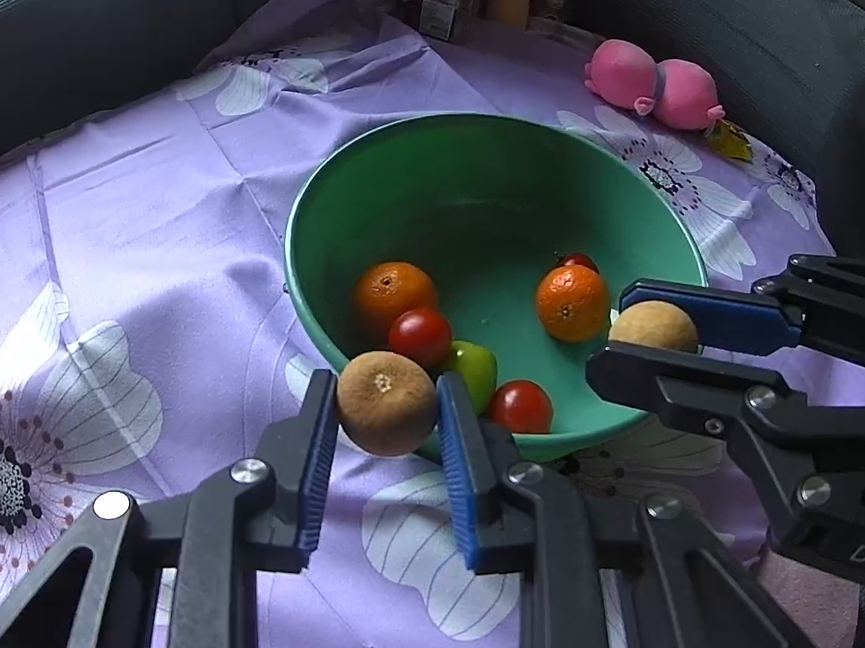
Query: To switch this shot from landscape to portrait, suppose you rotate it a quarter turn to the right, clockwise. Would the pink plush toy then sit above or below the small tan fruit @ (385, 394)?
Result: Below
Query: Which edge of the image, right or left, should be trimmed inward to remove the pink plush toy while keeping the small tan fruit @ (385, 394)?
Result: Right
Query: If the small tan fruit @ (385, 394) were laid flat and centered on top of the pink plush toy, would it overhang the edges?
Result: No
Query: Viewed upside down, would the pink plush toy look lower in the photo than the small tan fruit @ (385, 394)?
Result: Yes
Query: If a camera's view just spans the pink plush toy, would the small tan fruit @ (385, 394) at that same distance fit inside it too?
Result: Yes
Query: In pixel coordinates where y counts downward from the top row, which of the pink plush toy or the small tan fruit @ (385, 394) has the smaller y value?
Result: The pink plush toy
